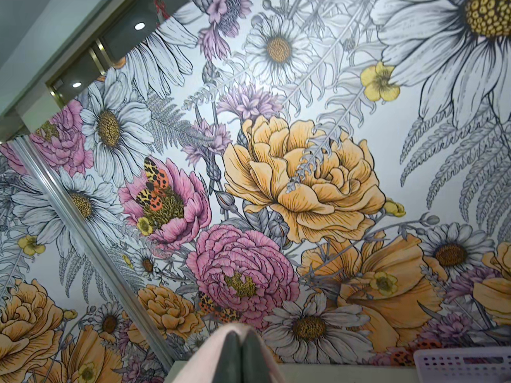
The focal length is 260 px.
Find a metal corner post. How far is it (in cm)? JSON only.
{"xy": [24, 148], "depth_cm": 81.0}
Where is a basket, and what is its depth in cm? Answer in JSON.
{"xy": [461, 374], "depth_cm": 58.1}
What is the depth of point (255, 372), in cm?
7.2
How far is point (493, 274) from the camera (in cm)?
51.4
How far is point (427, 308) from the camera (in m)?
0.593
